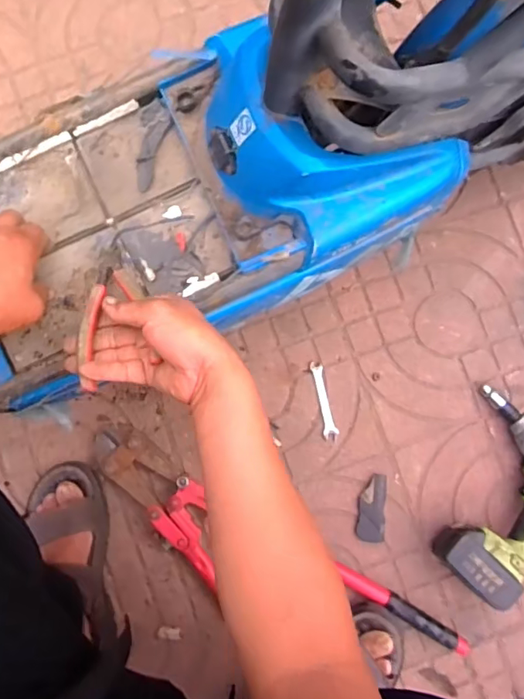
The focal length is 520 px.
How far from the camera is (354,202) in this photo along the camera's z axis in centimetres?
51.7

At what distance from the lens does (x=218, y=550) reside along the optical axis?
402 mm

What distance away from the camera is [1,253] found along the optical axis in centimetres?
43.7

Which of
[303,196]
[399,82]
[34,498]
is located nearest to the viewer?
[399,82]

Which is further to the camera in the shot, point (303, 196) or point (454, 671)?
point (454, 671)

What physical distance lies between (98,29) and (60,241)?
489 millimetres

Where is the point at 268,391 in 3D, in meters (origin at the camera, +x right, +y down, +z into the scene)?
(0.010, 0.063, 0.772)

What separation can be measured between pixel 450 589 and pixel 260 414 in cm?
52.6

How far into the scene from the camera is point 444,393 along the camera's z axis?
781 millimetres

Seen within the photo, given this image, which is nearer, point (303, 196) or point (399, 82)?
point (399, 82)

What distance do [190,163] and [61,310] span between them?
203 millimetres

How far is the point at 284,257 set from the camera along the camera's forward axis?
520mm

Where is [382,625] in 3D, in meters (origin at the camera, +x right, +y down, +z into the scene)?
(0.170, 0.390, 0.716)

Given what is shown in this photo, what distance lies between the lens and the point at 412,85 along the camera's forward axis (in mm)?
373

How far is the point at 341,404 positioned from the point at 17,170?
0.52 metres

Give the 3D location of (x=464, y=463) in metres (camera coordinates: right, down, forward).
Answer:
(0.305, 0.172, 0.772)

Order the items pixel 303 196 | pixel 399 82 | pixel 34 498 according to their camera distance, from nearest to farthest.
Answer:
pixel 399 82, pixel 303 196, pixel 34 498

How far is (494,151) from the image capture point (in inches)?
24.86

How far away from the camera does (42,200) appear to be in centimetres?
55.9

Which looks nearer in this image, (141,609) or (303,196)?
(303,196)

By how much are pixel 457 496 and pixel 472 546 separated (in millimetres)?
91

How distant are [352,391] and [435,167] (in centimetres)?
35.4

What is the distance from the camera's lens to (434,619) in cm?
74.7
